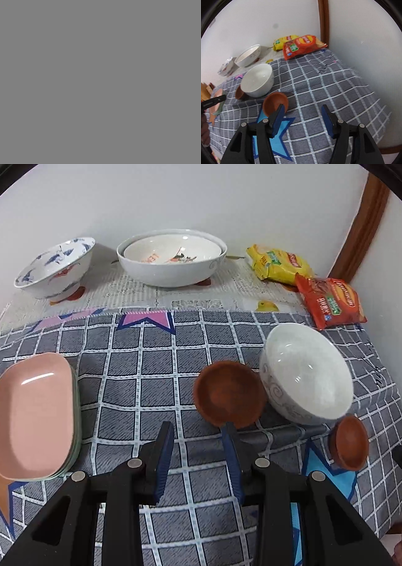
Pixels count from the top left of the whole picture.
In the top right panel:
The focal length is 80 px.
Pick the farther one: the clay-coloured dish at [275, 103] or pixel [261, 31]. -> pixel [261, 31]
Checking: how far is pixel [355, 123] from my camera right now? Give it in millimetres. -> 142
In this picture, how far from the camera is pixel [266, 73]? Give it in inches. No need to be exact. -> 10
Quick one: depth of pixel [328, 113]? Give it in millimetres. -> 87
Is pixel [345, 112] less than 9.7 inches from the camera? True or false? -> True.
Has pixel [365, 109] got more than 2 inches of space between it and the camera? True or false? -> True.
